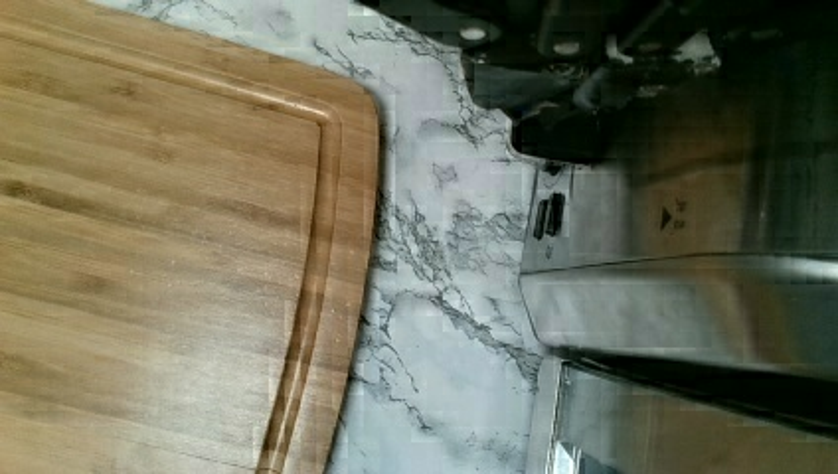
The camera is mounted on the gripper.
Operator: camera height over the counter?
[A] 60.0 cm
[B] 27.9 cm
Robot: [B] 27.9 cm
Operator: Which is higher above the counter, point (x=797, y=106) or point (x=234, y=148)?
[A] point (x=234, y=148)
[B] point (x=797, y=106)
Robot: [B] point (x=797, y=106)
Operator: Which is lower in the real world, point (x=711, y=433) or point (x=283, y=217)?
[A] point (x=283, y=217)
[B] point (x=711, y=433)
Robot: [A] point (x=283, y=217)
